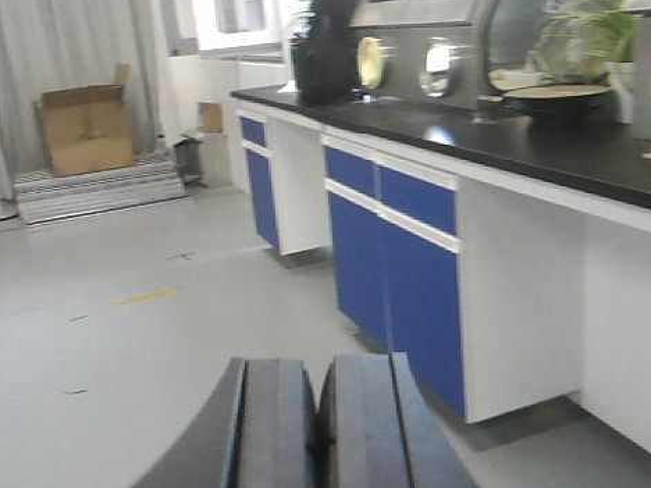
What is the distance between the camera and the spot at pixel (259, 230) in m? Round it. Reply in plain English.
The photo places the spot at pixel (259, 230) at a depth of 3.2 meters.

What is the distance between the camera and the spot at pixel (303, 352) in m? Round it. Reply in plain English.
The photo places the spot at pixel (303, 352) at a depth of 2.2 meters.

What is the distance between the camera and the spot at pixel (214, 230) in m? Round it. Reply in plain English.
The photo places the spot at pixel (214, 230) at a depth of 3.7 meters.

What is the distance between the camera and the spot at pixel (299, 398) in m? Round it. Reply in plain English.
The photo places the spot at pixel (299, 398) at a depth of 0.1 meters.

